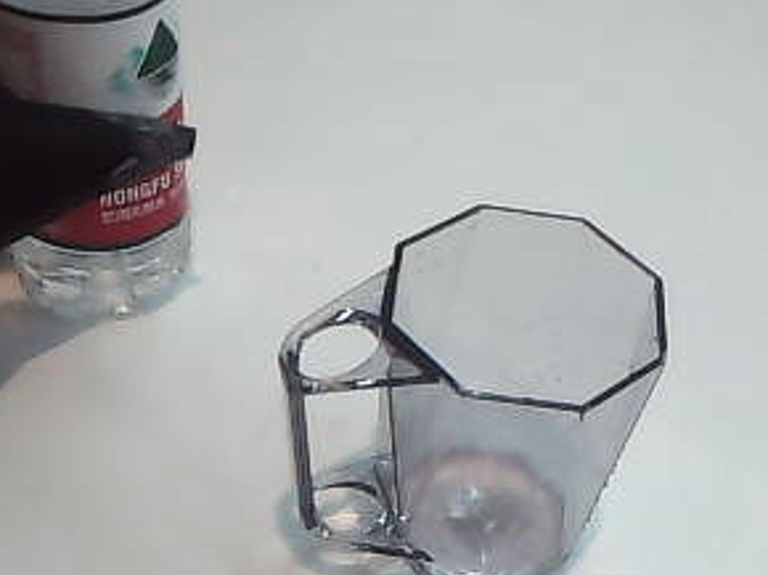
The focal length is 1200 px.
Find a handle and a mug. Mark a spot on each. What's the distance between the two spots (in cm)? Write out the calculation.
Handle: at (387, 369), depth ≈ 31.8 cm
Mug: at (517, 324), depth ≈ 37.1 cm
Gap across the image ≈ 3.9 cm
Depth gap = 37.1 - 31.8 = 5.3 cm
Total distance = √(gap across the image² + depth gap²) = √(3.9² + 5.3²) = 6.6 cm
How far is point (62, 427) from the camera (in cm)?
41.0
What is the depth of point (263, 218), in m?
0.50
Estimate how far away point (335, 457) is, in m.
0.42
